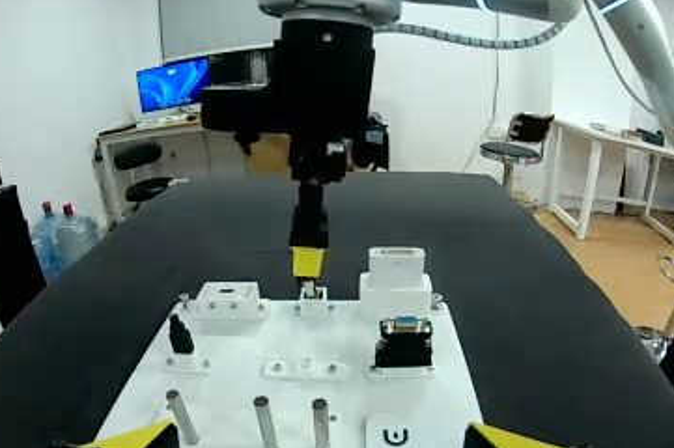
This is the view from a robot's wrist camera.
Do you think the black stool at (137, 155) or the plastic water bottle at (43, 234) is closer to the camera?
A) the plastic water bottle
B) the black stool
A
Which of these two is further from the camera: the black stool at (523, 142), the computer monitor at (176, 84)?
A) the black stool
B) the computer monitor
B
